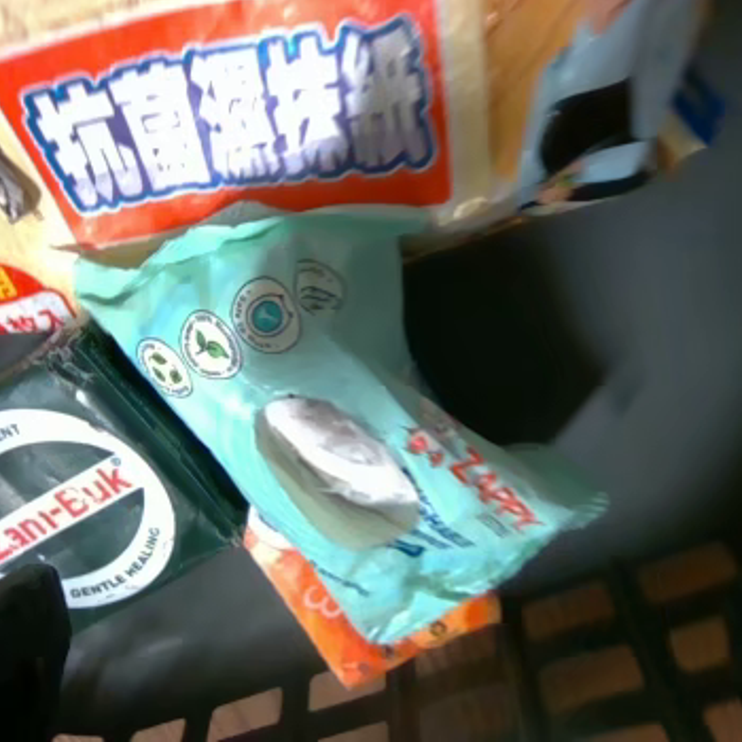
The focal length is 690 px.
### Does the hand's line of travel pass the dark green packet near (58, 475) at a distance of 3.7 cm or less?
no

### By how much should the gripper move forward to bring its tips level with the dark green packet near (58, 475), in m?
0.057 m

